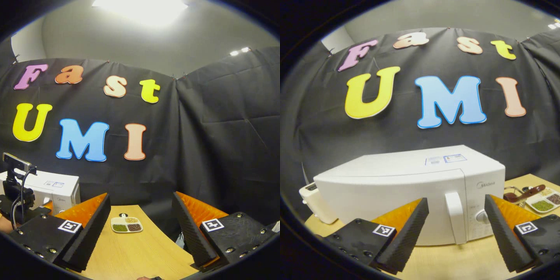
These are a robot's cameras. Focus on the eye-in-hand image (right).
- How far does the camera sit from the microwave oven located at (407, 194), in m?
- 0.182 metres.
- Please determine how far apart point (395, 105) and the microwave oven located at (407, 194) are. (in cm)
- 51.4 centimetres.
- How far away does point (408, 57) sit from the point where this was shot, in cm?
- 60.3 centimetres.
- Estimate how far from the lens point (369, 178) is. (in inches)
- 7.9 inches.
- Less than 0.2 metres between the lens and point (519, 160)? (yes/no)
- No.
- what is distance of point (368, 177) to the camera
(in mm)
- 209 millimetres.
